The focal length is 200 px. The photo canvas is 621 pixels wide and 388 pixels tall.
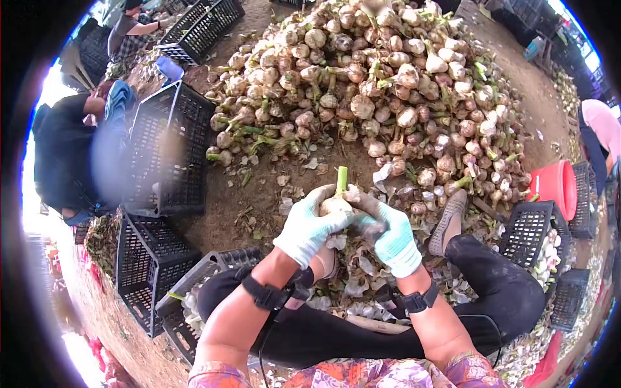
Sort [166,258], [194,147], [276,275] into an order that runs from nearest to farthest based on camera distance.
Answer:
[276,275] < [166,258] < [194,147]

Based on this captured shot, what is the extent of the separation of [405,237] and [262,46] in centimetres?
75.1

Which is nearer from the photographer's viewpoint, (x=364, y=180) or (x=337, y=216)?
(x=337, y=216)

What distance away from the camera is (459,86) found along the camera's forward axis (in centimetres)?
40.3

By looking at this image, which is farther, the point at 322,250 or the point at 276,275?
the point at 322,250

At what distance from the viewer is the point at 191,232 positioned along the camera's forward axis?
0.63m

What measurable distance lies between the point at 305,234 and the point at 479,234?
676 mm

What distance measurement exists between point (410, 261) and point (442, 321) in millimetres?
114

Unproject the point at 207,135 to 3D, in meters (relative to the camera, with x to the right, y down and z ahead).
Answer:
(-0.451, -0.240, 0.613)

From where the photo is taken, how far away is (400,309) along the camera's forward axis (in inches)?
11.01

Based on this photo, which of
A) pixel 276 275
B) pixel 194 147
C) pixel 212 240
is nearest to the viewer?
pixel 276 275

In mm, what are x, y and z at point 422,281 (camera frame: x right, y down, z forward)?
(135, 117, 247)

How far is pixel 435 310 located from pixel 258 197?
0.57m

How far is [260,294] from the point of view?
0.23 m

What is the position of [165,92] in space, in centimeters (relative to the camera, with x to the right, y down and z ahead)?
(-57.6, -38.1, 44.5)

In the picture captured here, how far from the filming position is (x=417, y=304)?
0.24 m

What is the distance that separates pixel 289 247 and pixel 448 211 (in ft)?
1.64

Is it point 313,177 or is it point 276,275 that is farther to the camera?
point 313,177

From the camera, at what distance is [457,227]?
0.50 m

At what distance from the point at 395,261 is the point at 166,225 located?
0.83 metres

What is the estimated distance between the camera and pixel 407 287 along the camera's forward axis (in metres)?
0.26

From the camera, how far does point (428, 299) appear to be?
0.23 metres

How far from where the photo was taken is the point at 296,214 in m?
0.27
